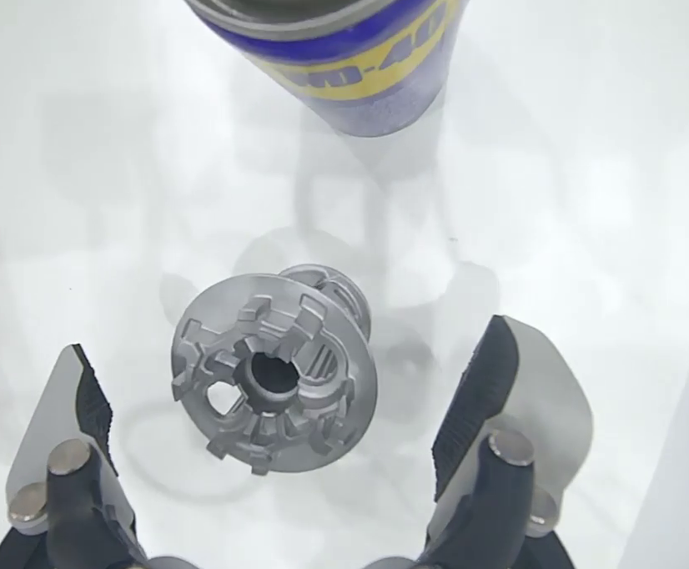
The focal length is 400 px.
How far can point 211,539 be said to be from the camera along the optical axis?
0.20 metres

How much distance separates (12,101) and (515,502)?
221 millimetres

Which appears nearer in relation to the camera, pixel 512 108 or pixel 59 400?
pixel 59 400

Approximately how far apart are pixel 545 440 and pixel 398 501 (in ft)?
0.35

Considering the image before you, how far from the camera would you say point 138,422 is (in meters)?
0.18

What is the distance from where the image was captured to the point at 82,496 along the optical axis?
6.6 cm

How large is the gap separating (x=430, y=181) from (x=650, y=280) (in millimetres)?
75

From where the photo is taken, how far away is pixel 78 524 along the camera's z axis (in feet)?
0.20

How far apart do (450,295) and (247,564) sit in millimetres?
172

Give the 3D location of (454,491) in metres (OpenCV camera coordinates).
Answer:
(0.020, 0.039, 0.075)

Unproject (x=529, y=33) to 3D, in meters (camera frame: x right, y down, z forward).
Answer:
(0.053, -0.072, 0.121)

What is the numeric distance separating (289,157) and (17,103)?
12.2 cm

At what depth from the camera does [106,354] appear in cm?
17.8

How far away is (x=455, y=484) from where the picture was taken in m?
0.08

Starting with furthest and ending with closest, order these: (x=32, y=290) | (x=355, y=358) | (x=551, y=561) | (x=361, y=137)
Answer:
(x=32, y=290) > (x=361, y=137) > (x=355, y=358) > (x=551, y=561)

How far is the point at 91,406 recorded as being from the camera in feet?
0.30

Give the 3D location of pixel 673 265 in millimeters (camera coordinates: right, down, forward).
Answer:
(101, -5, 130)

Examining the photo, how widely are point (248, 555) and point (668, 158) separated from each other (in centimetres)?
23.7

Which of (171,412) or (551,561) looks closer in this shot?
(551,561)

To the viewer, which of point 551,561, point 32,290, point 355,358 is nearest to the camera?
point 551,561

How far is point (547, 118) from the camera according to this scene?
0.412 ft

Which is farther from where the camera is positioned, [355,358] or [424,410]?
[424,410]

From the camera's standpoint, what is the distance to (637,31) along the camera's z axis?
116 millimetres
